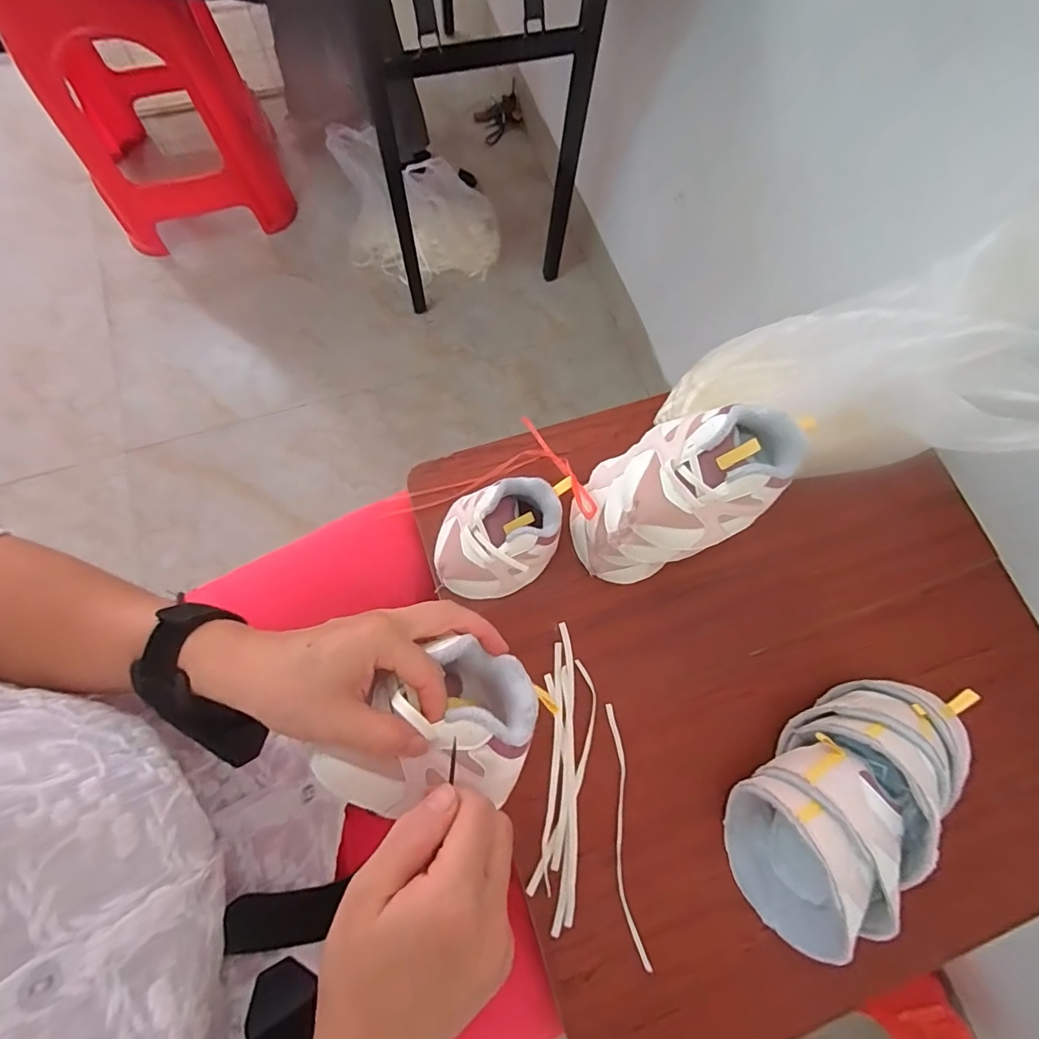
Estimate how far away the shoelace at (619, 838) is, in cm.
44.0
